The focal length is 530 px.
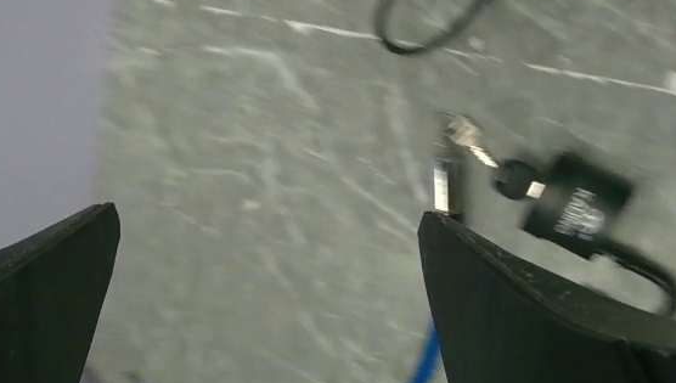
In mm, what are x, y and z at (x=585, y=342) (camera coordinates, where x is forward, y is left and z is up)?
(71, -31, -19)

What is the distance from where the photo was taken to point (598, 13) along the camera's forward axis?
0.34 m

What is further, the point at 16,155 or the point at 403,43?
the point at 16,155

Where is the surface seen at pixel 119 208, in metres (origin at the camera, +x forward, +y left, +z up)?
(0.639, 0.274, -0.022)

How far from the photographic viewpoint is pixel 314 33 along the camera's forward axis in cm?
46.1

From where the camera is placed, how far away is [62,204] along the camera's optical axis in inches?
25.46

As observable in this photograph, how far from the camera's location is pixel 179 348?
0.60 metres

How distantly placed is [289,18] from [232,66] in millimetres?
83

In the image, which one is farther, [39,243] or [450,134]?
[450,134]

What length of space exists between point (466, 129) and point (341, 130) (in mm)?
110

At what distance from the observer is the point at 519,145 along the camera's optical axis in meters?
0.38

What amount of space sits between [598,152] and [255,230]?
1.004 ft

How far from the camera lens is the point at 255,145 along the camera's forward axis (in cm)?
50.9

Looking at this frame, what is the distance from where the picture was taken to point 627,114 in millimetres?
342

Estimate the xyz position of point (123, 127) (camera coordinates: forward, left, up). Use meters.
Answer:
(0.622, 0.265, 0.079)

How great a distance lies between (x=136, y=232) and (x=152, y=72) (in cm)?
19.5

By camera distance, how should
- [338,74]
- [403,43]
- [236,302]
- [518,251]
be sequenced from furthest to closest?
[236,302]
[338,74]
[403,43]
[518,251]

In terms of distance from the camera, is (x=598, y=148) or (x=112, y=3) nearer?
(x=598, y=148)

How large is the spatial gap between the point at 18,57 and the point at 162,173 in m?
0.20

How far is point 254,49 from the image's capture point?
0.50m

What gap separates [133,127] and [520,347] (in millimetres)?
600

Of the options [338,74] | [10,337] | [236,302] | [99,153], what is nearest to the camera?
[10,337]

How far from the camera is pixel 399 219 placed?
1.427ft
